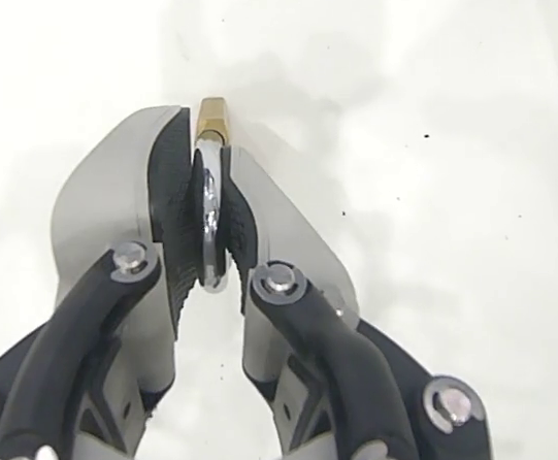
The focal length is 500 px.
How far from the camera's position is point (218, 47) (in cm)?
15.0

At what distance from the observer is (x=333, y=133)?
0.163 metres

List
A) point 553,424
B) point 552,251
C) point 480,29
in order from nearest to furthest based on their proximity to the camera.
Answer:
point 480,29, point 552,251, point 553,424

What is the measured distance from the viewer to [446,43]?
0.153m

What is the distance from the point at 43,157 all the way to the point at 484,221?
0.503 feet

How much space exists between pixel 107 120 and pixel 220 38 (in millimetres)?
47

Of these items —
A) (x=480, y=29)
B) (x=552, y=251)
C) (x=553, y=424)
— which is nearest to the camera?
(x=480, y=29)

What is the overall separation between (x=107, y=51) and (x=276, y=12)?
5.5 cm

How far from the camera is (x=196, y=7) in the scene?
5.68 inches

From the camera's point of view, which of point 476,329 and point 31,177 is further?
point 476,329

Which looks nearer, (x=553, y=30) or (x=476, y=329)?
(x=553, y=30)

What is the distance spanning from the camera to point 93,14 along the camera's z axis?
0.143 m

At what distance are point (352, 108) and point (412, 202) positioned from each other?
0.039m

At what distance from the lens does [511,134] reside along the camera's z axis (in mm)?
166

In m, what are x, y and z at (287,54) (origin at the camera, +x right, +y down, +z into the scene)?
(0.003, -0.055, 0.152)

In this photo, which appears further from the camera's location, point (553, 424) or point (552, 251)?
point (553, 424)

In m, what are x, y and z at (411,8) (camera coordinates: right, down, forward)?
(0.041, -0.067, 0.148)

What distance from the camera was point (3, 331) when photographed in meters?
0.189

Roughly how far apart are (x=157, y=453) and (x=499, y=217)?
165 mm

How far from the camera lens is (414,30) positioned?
0.496 feet

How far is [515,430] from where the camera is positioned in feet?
0.710

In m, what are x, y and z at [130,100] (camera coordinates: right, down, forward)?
(-0.049, -0.042, 0.155)
